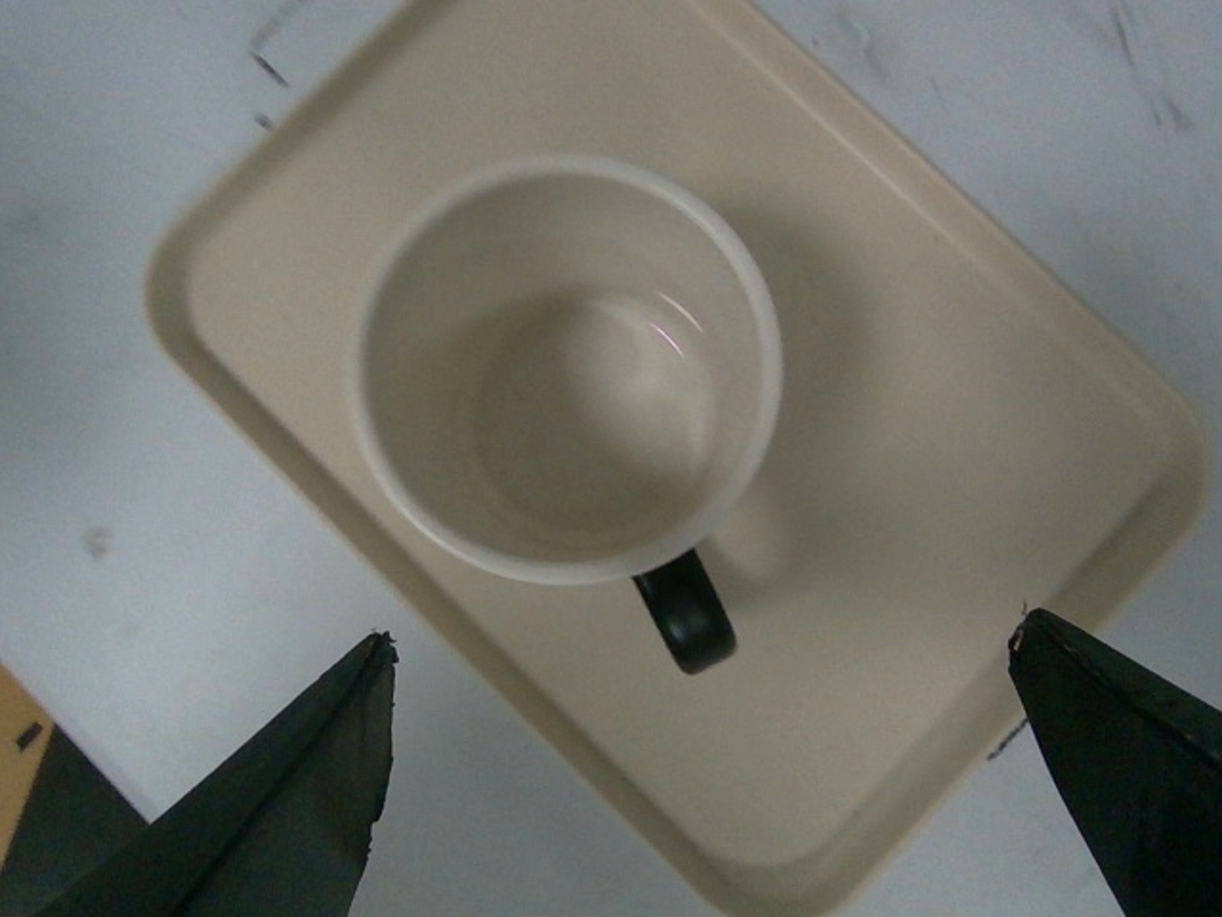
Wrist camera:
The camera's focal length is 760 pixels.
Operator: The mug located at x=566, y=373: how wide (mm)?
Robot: 91mm.
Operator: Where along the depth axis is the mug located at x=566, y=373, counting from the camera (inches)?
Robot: 9.8in.
